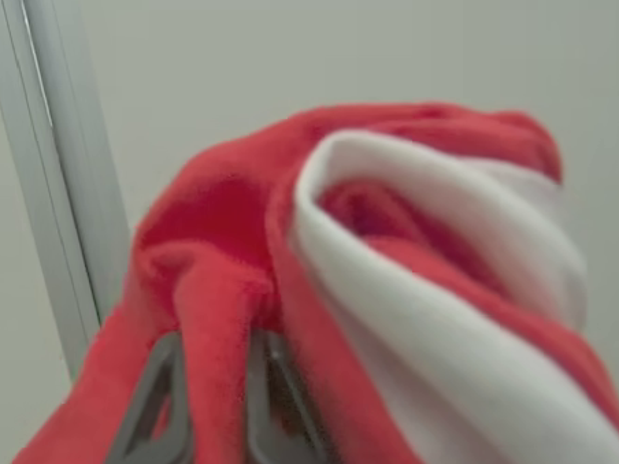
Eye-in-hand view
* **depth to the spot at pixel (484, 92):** 26.1 inches.
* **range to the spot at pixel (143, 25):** 19.3 inches.
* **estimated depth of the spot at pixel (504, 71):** 26.6 inches.
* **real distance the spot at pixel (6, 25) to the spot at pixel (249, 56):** 7.1 inches.
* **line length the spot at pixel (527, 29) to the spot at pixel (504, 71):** 2.1 inches.
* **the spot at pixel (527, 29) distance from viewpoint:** 27.2 inches.
